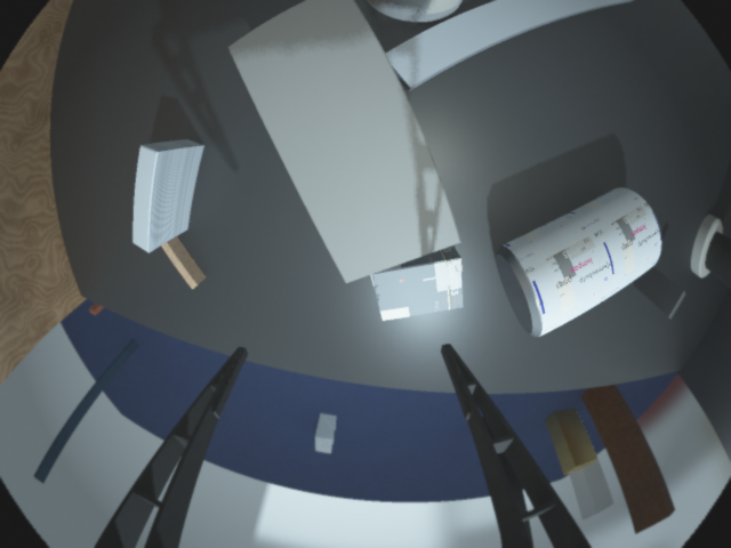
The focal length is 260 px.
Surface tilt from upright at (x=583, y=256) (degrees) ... 47
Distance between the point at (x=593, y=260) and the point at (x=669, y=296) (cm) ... 16.5
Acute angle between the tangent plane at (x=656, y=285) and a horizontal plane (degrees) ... 90
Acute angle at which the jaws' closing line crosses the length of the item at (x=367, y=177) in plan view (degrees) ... 67
